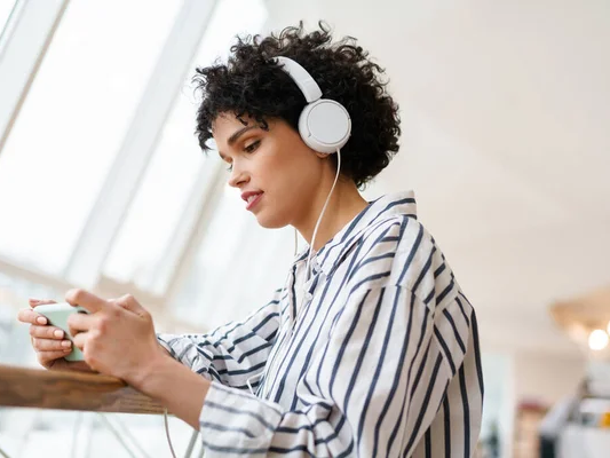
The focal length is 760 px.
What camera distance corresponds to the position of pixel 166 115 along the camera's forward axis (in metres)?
4.16

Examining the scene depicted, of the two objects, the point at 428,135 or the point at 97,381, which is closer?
the point at 97,381

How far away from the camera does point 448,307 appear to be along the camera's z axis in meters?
1.07

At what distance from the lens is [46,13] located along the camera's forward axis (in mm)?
2900

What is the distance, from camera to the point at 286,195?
1.29m

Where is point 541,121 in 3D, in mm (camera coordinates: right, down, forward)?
(1809, -817, 5817)

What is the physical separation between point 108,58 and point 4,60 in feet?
2.94

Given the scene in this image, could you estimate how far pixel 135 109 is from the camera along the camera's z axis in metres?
4.13

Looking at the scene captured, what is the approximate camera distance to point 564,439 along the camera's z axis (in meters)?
6.19

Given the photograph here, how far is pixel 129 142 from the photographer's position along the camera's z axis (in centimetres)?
417

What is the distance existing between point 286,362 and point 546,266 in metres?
9.11

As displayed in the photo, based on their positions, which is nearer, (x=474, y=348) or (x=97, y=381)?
(x=97, y=381)

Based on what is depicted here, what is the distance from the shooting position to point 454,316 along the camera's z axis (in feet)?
3.51

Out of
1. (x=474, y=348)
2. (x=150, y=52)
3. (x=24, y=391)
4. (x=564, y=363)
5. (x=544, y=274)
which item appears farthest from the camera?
(x=564, y=363)

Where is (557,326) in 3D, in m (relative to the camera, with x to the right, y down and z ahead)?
(4.18, 1.62, 12.60)

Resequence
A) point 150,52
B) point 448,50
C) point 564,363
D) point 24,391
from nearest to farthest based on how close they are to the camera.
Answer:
point 24,391, point 150,52, point 448,50, point 564,363

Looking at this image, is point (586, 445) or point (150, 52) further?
point (586, 445)

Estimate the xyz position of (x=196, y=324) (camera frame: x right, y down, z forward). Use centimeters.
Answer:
(-96, 84, 670)

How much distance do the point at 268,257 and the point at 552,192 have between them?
2.90m

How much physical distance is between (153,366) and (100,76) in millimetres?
3101

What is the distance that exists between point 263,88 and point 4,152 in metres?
2.17

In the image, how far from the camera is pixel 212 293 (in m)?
6.97

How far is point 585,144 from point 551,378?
11611 millimetres
